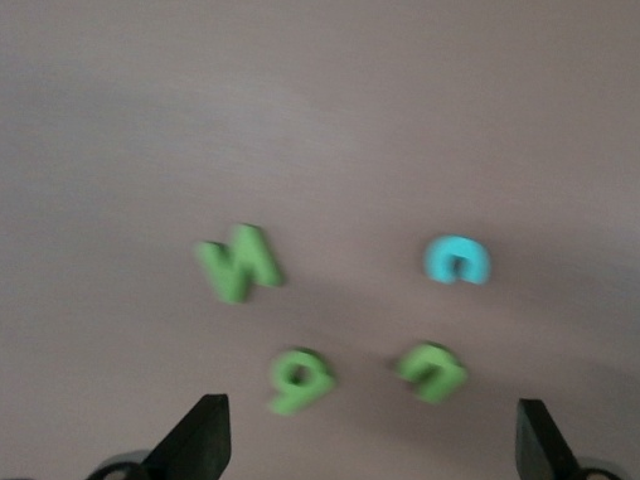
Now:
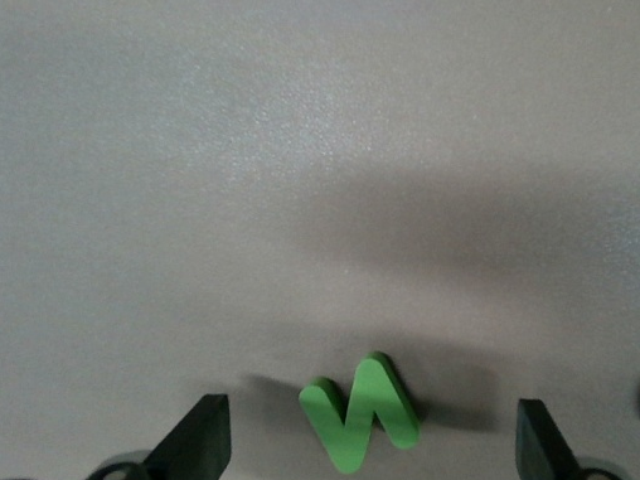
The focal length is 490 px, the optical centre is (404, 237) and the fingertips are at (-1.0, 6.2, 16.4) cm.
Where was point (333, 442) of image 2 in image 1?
[220, 282]
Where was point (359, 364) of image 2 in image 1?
[239, 229]
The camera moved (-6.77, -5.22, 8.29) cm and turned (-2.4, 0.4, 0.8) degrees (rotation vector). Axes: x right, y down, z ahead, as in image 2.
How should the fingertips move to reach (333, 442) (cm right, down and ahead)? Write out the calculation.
In image 1: (220, 282)
Lens distortion: small
Corrected for the turn = (220, 282) rotated by (2.4, -0.4, -0.8) degrees = (217, 264)
Shift in y = 264 - 442 = -178 px
Pixels from centre = 264 - 237 = 27 px
Depth = (focal length * move down - pixels from centre * move ahead) / shift = (490 * (-5.22) - 27 * 8.29) / (-178) = (-2557.8 - 223.83) / (-178) = -2781.63 / (-178) = 15.6 cm
Right of the camera = (x - centre x) * depth / focal length = (333 - 404) * 15.6 / 490 = -2.3 cm
Down from the camera = (y - centre y) * depth / focal length = (442 - 237) * 15.6 / 490 = 6.5 cm
Offset = (right, down, depth) - fingertips = (-2.3, 6.5, 15.6) - (-1.0, 6.2, 16.4) = (-1.3, 0.3, -0.8) cm
Would closing now pinch that exact spot? yes
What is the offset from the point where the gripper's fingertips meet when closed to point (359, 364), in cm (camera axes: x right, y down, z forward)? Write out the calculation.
In image 1: (239, 229)
Lens distortion: small
Corrected for the turn = (239, 229) rotated by (2.4, -0.4, -0.8) degrees = (235, 211)
Shift in y = 211 - 364 = -153 px
Pixels from centre = 211 - 237 = -26 px
Depth = (focal length * move down - pixels from centre * move ahead) / shift = (490 * (-5.22) - (-26) * 8.29) / (-153) = (-2557.8 - (-215.54)) / (-153) = -2342.26 / (-153) = 15.3 cm
Right of the camera = (x - centre x) * depth / focal length = (359 - 404) * 15.3 / 490 = -1.4 cm
Down from the camera = (y - centre y) * depth / focal length = (364 - 237) * 15.3 / 490 = 4.0 cm
Offset = (right, down, depth) - fingertips = (-1.4, 4.0, 15.3) - (-1.0, 6.2, 16.4) = (-0.4, -2.2, -1.1) cm
Would closing now pinch that exact spot? no
